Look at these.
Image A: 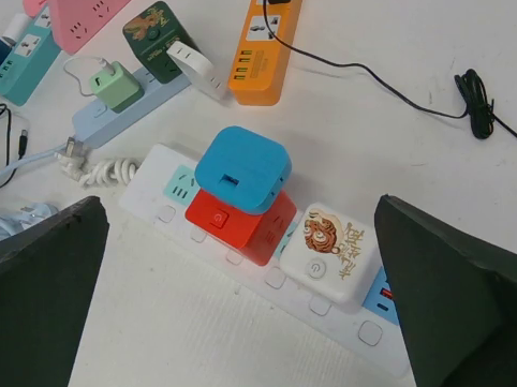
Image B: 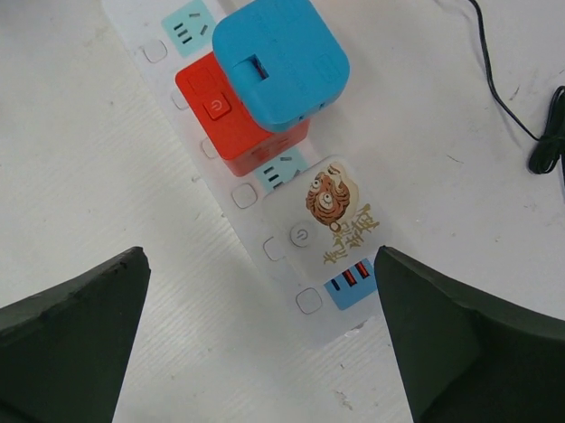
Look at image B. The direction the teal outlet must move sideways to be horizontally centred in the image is right.
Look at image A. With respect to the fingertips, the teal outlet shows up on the left side of the frame.
